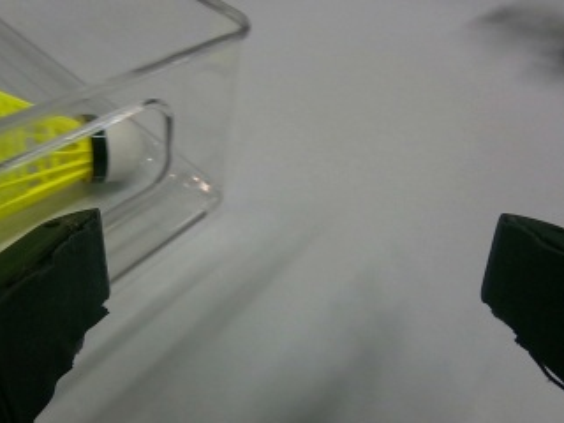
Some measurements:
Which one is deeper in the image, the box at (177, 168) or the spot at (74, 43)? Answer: In this photo, of the spot at (74, 43) and the box at (177, 168), the more distant one is the spot at (74, 43).
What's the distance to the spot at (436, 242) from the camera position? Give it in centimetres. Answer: The camera sees the spot at (436, 242) at a depth of 18 cm.
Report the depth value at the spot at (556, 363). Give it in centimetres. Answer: In this image, the depth of the spot at (556, 363) is roughly 7 cm.
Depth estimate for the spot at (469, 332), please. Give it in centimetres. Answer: The camera's distance to the spot at (469, 332) comes out to 15 cm.
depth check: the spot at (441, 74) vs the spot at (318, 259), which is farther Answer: From the camera's viewpoint, the farther of the spot at (441, 74) and the spot at (318, 259) is the spot at (441, 74).
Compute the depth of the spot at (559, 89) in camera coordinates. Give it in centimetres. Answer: The distance between the lens and the spot at (559, 89) is 31 cm.
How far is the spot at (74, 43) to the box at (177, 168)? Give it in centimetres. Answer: A string stretched from the spot at (74, 43) to the box at (177, 168) would measure 12 cm.
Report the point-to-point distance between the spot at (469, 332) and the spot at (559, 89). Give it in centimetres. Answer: A string stretched from the spot at (469, 332) to the spot at (559, 89) would measure 26 cm.
